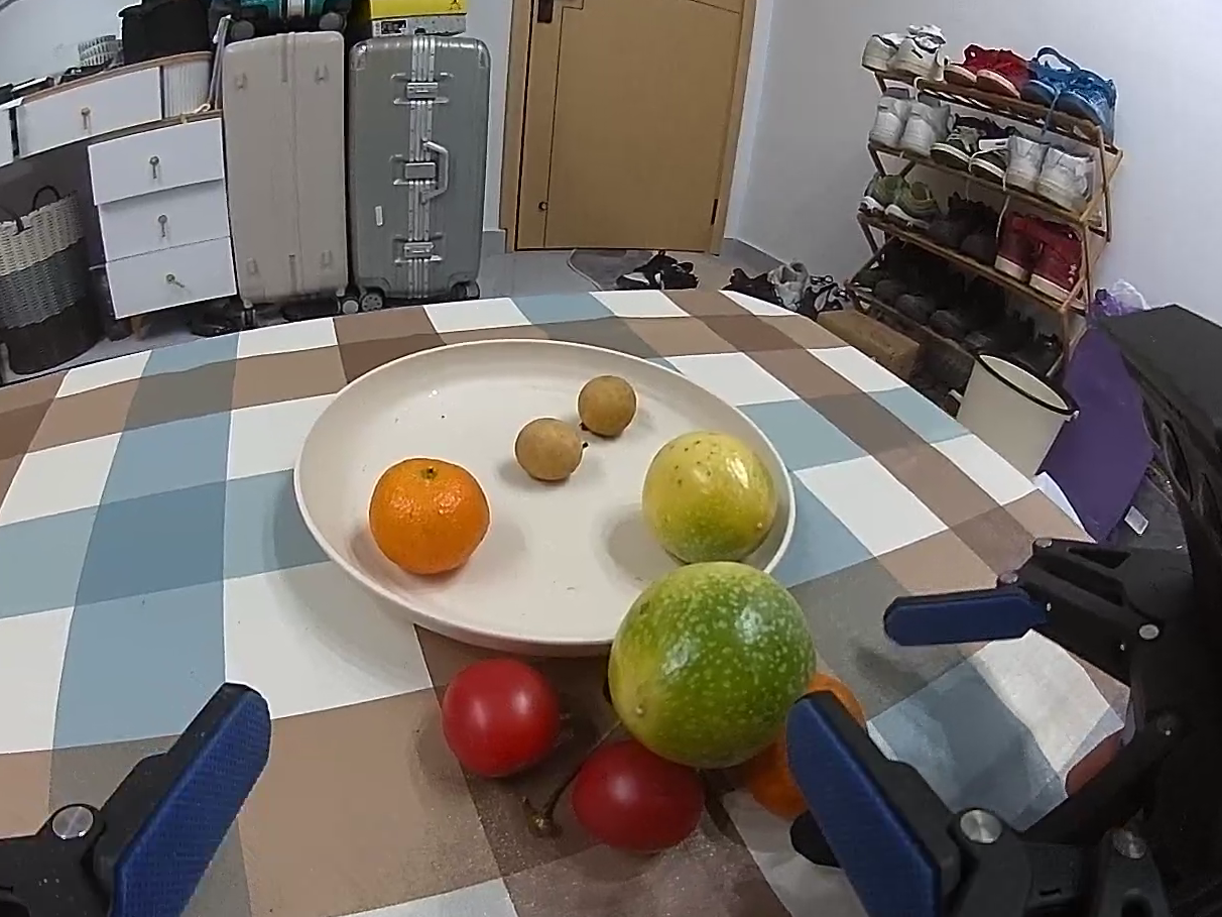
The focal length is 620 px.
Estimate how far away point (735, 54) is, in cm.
201.9
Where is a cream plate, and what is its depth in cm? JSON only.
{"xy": [444, 404], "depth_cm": 35.7}
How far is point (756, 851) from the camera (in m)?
0.173
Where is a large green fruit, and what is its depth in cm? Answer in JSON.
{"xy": [711, 663], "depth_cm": 14.7}
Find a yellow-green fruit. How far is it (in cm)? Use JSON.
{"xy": [708, 496], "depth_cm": 24.5}
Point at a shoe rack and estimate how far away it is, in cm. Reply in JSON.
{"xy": [988, 182], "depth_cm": 116.5}
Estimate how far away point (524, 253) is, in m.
2.403
